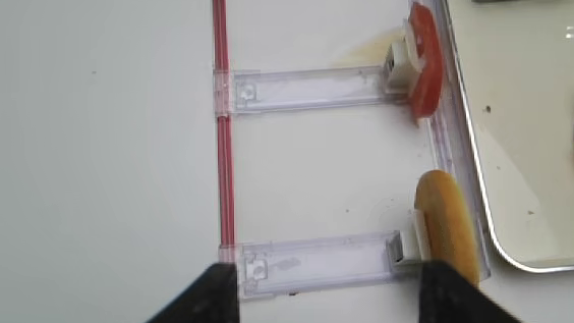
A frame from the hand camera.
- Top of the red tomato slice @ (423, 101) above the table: 6 centimeters
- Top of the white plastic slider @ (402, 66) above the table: 5 centimeters
